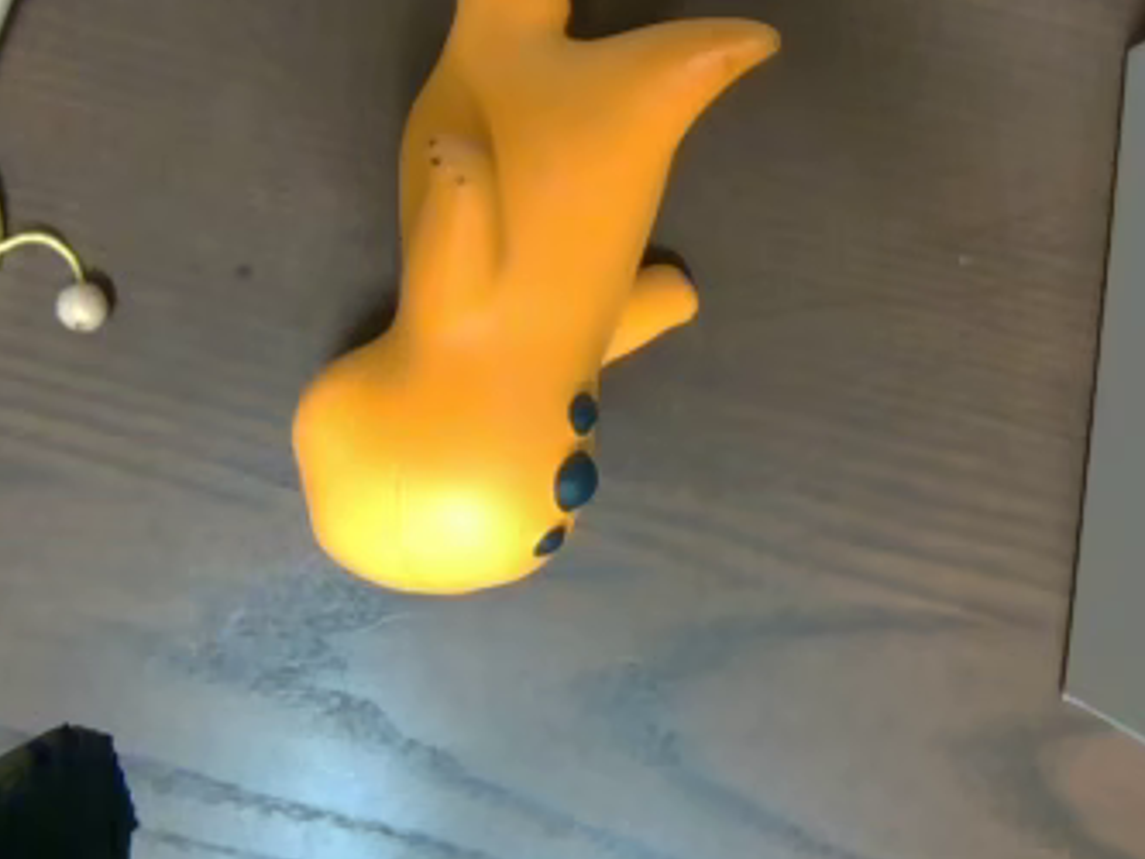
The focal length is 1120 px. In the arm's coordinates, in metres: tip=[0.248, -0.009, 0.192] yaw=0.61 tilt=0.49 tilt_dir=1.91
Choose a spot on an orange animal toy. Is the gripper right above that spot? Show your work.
Orange animal toy: pixel (448, 414)
Where the gripper would land: (534, 560)
Error right in the image ≈ -0.018 m
Error up in the image ≈ 0.032 m
Image right, in the arm's axes = (cos(yaw), sin(yaw)) = (cos(0.61), sin(0.61)) = (0.820, 0.573)
Image up, in the arm's axes = (-sin(yaw), cos(yaw)) = (-0.573, 0.820)
Move = error right × image right + error up × image up = -0.018 × (0.820, 0.573) + 0.032 × (-0.573, 0.820) = (-0.033, 0.016) m
New position = tip + move = (0.248, -0.009) + (-0.033, 0.016) = (0.215, 0.007) m
Distance to move = √((-0.033)² + 0.016²) = 0.037 m
Lined up (within 0.02 m)? 0.037 ≥ 0.02, so no
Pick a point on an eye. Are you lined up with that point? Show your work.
Eye: pixel (579, 475)
Where the gripper would land: (534, 560)
Error right in the image ≈ 0.010 m
Error up in the image ≈ 0.019 m
Image right, in the arm's axes = (cos(yaw), sin(yaw)) = (cos(0.61), sin(0.61)) = (0.820, 0.573)
Image up, in the arm's axes = (-sin(yaw), cos(yaw)) = (-0.573, 0.820)
Move = error right × image right + error up × image up = 0.010 × (0.820, 0.573) + 0.019 × (-0.573, 0.820) = (-0.003, 0.021) m
New position = tip + move = (0.248, -0.009) + (-0.003, 0.021) = (0.245, 0.012) m
Distance to move = √((-0.003)² + 0.021²) = 0.021 m
Lined up (within 0.02 m)? 0.021 ≥ 0.02, so no
